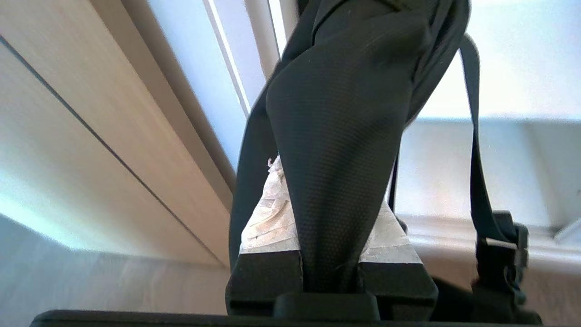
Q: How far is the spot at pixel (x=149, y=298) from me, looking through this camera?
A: ~40.5 inches
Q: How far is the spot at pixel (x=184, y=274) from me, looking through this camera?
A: ~42.0 inches
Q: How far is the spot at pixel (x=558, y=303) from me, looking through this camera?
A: ~33.2 inches
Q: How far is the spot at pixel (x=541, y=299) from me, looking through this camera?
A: ~33.5 inches
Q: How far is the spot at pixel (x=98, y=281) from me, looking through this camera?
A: ~43.3 inches
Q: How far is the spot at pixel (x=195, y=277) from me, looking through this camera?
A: ~41.5 inches
